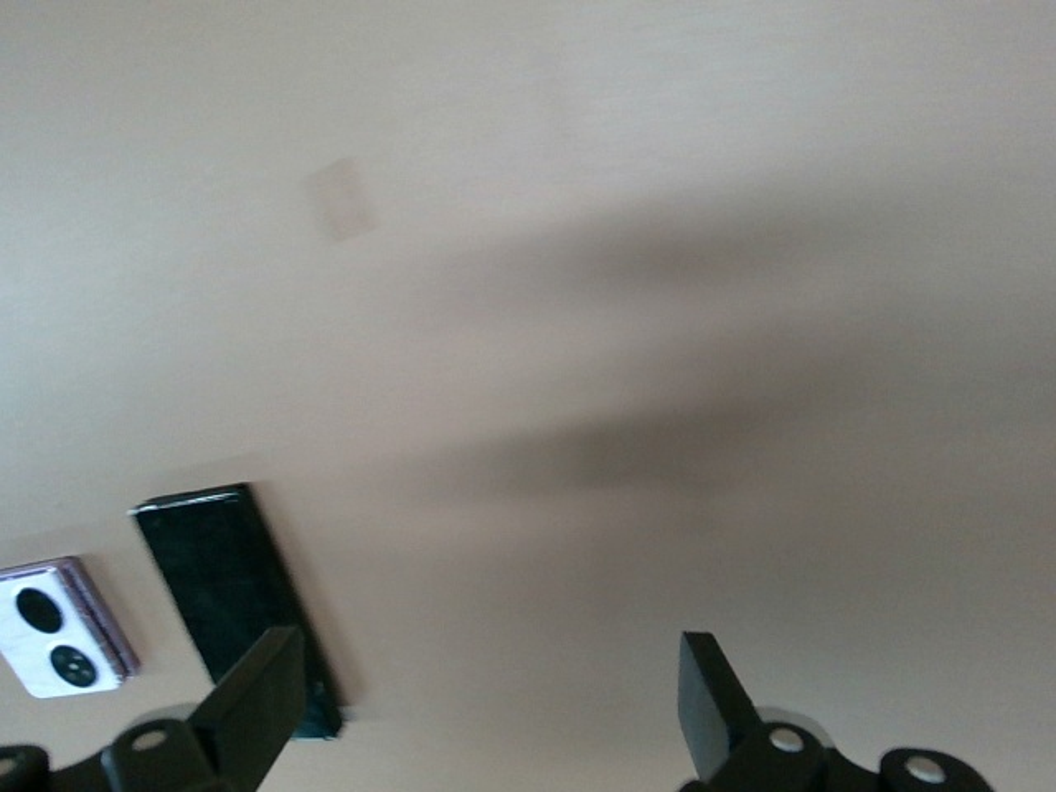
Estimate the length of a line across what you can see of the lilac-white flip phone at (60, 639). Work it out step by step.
Real size ~ 8.7 cm
Edges: (17, 566), (90, 691)
Apparent size = sqrt((90 - 17)**2 + (691 - 566)**2) = 145 px
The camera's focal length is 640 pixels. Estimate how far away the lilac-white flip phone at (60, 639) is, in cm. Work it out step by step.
Distance = focal length * real size / apparent size = 640 * 8.7 / 145 = 38.4 cm
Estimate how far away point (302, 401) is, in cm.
30.0
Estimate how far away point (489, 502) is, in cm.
29.8
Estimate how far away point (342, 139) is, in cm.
25.2
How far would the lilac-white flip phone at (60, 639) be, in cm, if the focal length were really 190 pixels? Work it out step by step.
Distance = focal length * real size / apparent size = 190 * 8.7 / 145 = 11.4 cm
